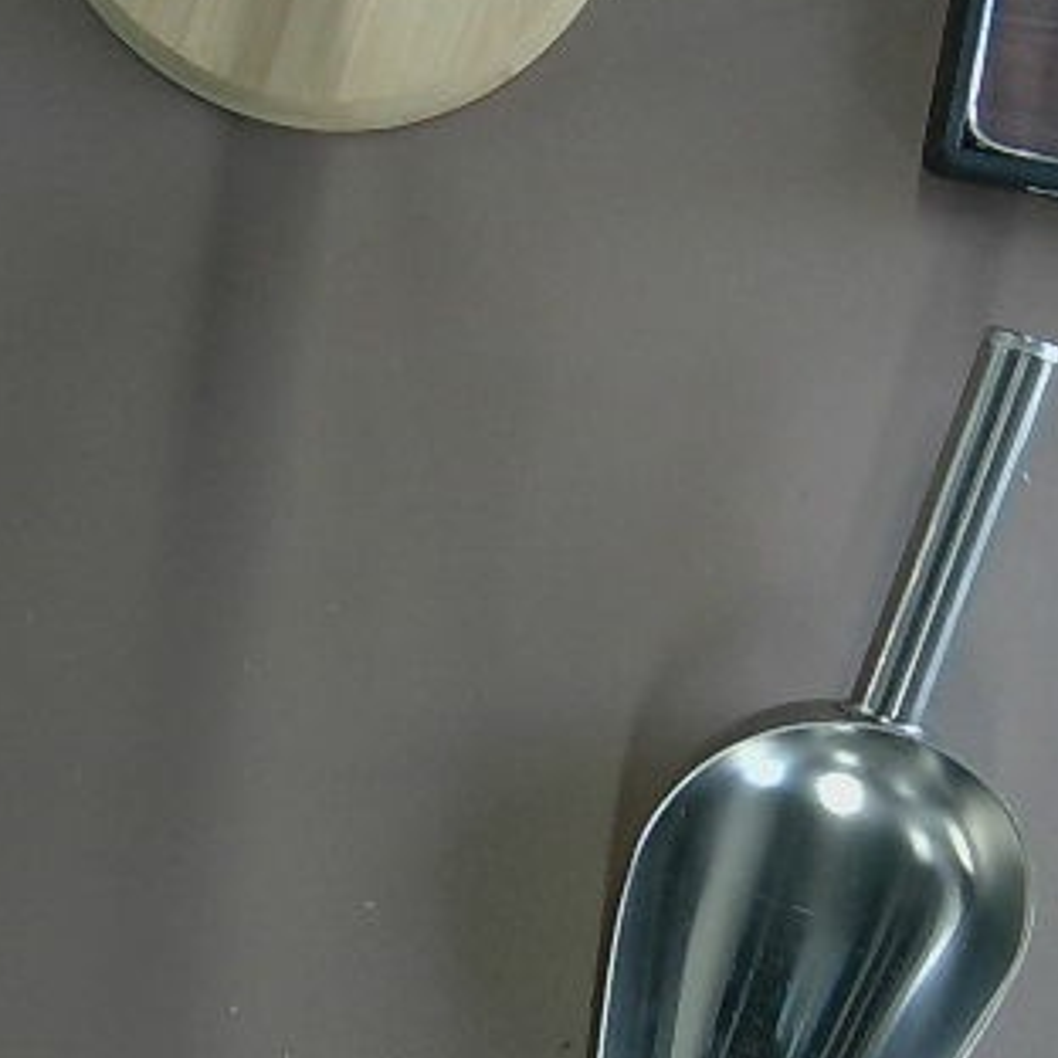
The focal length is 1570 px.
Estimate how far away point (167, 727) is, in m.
0.399
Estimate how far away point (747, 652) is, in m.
0.407
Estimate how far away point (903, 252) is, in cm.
40.5
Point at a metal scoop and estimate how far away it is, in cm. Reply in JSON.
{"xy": [818, 968], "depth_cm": 38.8}
